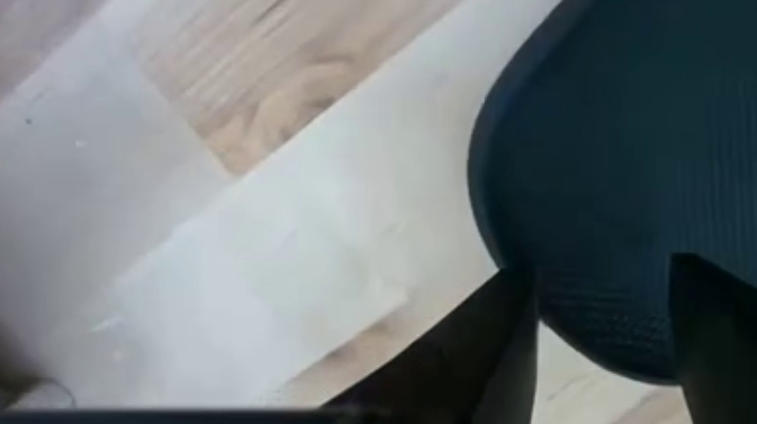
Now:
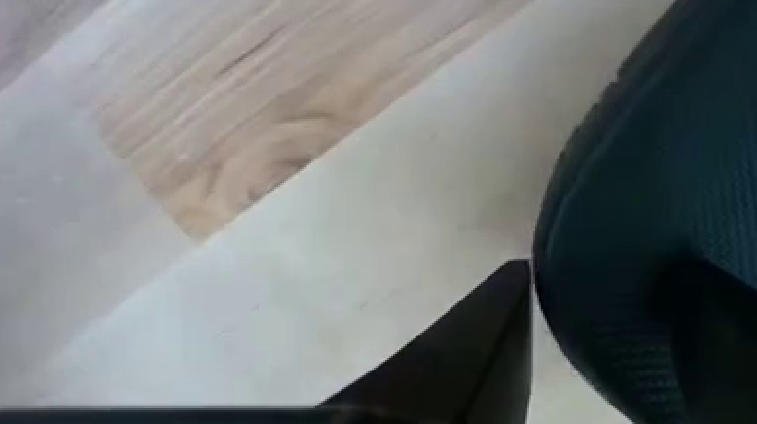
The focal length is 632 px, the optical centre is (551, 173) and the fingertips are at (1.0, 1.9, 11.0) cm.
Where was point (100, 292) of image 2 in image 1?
[150, 227]
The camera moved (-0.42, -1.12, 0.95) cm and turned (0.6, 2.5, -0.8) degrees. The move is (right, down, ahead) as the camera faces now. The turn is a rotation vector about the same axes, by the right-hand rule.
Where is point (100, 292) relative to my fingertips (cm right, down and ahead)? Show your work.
Same point in image 1: (150, 227)
Lens distortion: small
Without the rotation = (150, 227) rotated by (-0.6, -2.5, 0.8) degrees = (109, 229)
Disparity in y = 229 - 292 = -63 px
Pixels from centre = 229 - 173 = 56 px
Depth = (focal length * move down - pixels from centre * move ahead) / disparity = (632 * (-1.12) - 56 * 0.95) / (-63) = (-707.84 - 53.2) / (-63) = -761.04 / (-63) = 12.1 cm
Right of the camera: about -8.8 cm
Down from the camera: about 2.3 cm
From the fingertips = (right, down, depth) - fingertips = (-8.8, 2.3, 12.1) - (1.0, 1.9, 11.0) = (-9.8, 0.4, 1.1) cm
Would the fingertips close on that exact spot? no
